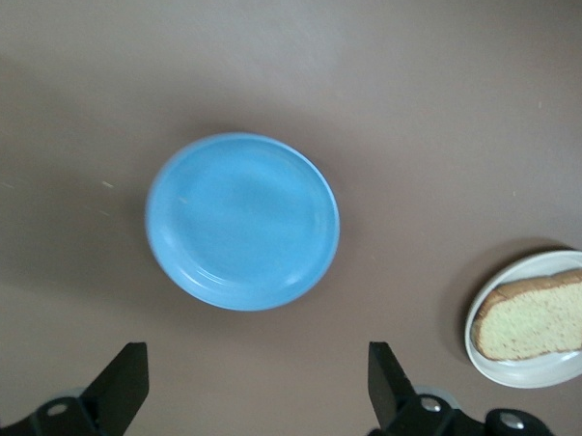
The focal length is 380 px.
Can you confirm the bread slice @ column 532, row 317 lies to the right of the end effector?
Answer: yes
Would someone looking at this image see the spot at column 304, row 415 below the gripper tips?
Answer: yes
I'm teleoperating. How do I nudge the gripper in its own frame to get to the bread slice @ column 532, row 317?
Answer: right 0.32 m, then down 0.10 m, then forward 0.29 m
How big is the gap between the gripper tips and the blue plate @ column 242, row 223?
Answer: ~0.26 m
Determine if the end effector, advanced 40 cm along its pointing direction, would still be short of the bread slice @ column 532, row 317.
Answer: no
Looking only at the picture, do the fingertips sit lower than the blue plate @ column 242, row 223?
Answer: yes
